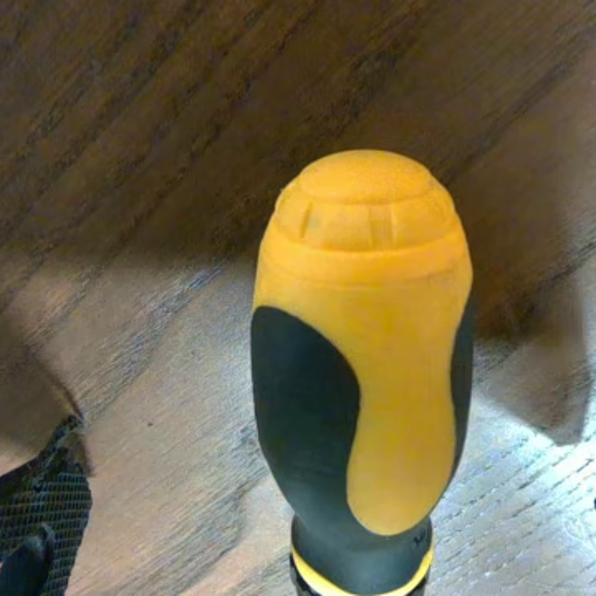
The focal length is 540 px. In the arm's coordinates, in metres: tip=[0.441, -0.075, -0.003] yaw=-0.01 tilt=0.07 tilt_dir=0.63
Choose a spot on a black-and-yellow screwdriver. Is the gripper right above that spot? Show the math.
Black-and-yellow screwdriver: at (365, 273)
Where the gripper would land: (338, 492)
Error right in the picture ≈ 0.003 m
Error up in the picture ≈ 0.049 m
Picture right, in the arm's axes = (cos(yaw), sin(yaw)) = (cos(-0.01), sin(-0.01)) = (1.000, -0.010)
Picture up, in the arm's axes = (-sin(yaw), cos(yaw)) = (0.010, 1.000)
Move = error right · picture right + error up · picture up = 0.003 · (1.000, -0.010) + 0.049 · (0.010, 1.000) = (0.003, 0.049) m
Target = tip + move = (0.441, -0.075) + (0.003, 0.049) = (0.444, -0.026) m
Length of the move = √(0.003² + 0.049²) = 0.049 m
Lined up (within 0.02 m)? 0.049 ≥ 0.02, so no
